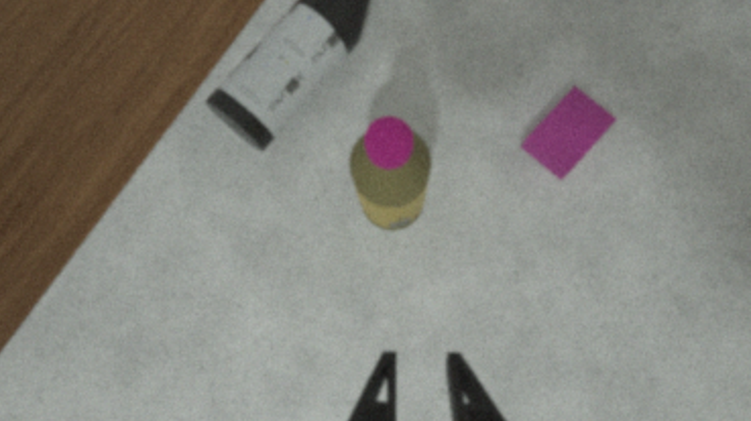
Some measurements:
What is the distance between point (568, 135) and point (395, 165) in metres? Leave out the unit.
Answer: 0.195
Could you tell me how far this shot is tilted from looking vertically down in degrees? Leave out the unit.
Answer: 14
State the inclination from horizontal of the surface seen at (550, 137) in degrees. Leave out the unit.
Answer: 0
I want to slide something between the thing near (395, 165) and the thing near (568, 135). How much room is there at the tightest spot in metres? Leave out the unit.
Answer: 0.097
